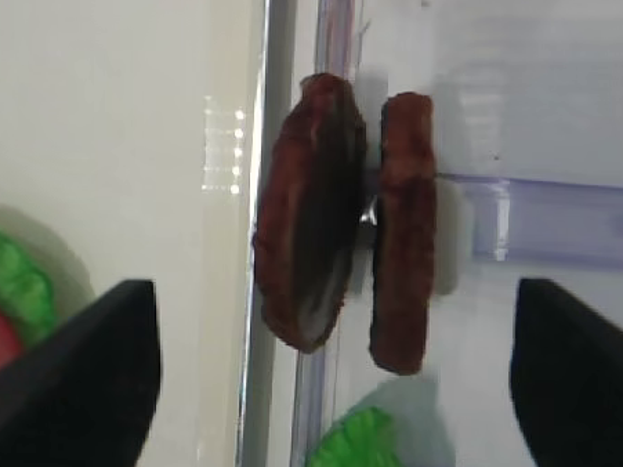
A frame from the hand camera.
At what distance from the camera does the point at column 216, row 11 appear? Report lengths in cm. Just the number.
26.9
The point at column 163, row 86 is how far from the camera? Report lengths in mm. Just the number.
276
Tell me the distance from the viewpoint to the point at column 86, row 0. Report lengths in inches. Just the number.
10.8
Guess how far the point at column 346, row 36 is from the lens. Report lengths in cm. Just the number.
26.8
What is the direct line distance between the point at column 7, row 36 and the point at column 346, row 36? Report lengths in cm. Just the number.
13.8
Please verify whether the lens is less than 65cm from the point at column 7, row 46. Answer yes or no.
Yes
